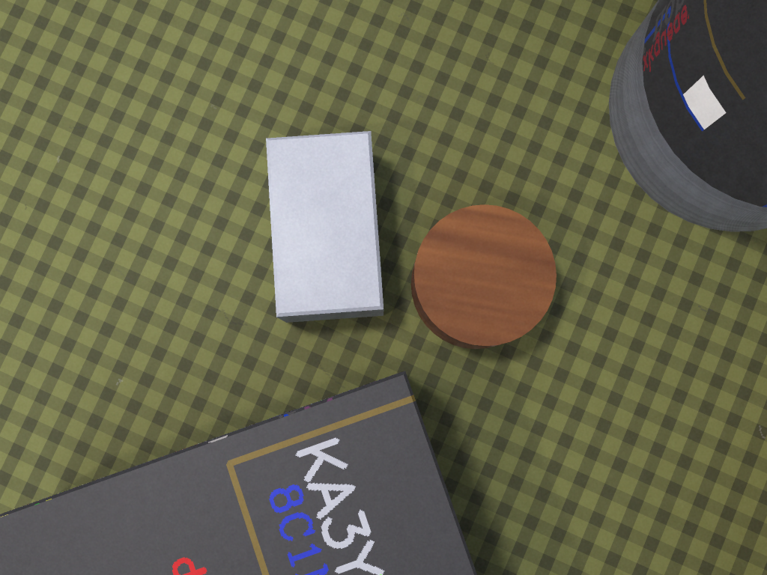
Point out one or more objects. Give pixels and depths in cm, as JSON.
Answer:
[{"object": "cylinder", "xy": [483, 277], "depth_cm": 27.0}]

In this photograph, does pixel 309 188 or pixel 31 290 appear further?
pixel 31 290

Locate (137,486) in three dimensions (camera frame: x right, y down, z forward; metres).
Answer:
(-0.066, 0.053, 0.231)

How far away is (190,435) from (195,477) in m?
0.065

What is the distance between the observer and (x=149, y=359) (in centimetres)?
29.7

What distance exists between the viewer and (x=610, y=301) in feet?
0.980

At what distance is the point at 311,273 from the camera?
0.884ft

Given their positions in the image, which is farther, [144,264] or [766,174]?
[144,264]

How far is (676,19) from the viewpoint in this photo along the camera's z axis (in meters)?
0.235

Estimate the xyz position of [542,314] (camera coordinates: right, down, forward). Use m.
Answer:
(0.049, 0.008, 0.269)

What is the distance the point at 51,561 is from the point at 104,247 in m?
0.113

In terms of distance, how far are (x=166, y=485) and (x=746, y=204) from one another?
18.9cm

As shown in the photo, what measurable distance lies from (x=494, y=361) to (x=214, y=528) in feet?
0.371

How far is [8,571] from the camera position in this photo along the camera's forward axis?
0.750 ft

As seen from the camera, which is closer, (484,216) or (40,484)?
(484,216)

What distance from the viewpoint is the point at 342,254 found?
0.886 feet

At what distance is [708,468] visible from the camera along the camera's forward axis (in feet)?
0.961

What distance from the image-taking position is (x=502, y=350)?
11.69 inches
